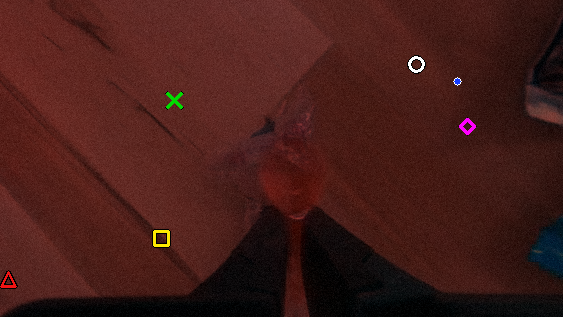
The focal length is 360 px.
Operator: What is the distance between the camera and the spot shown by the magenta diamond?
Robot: The distance from the camera to the spot shown by the magenta diamond is 9.5 centimetres.
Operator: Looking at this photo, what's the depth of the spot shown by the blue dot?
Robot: In this image, the depth of the spot shown by the blue dot is roughly 9.4 centimetres.
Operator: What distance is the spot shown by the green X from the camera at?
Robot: The distance between the lens and the spot shown by the green X is 11.5 centimetres.
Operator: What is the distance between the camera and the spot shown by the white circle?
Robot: The range from the camera to the spot shown by the white circle is 9.5 centimetres.
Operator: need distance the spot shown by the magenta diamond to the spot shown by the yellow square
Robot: The vector from the spot shown by the magenta diamond to the spot shown by the yellow square has a length of 10.4 centimetres.
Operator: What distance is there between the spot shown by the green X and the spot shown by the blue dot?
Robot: The distance separating the spot shown by the green X and the spot shown by the blue dot is roughly 8.3 centimetres.
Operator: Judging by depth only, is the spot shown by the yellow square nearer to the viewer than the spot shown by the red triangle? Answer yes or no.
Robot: yes
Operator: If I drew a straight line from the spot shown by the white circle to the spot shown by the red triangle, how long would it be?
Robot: Between the spot shown by the white circle and the spot shown by the red triangle, the distance is 18.7 centimetres.
